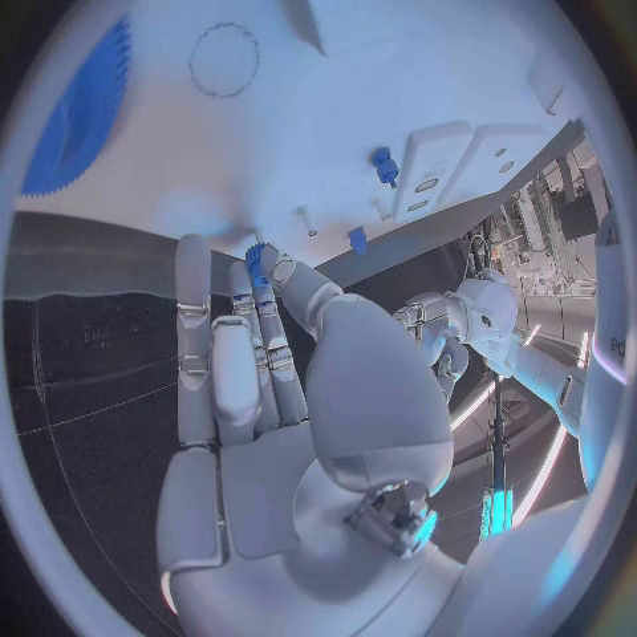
camera range to the point at (368, 130): 8 cm
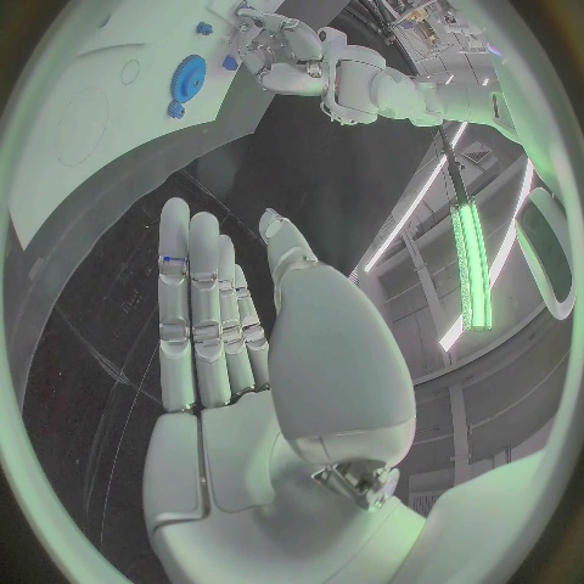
camera range to the point at (398, 184): 108 cm
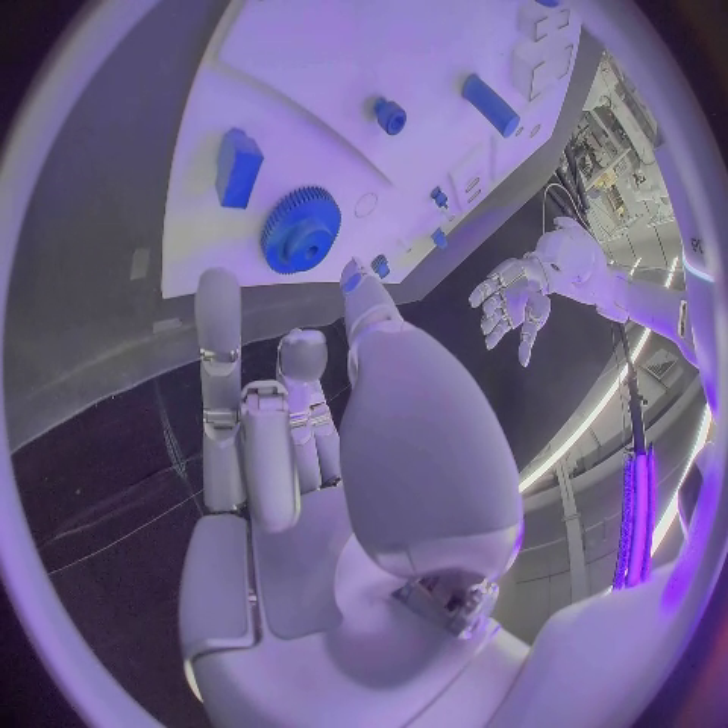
camera range to the point at (273, 302): 21 cm
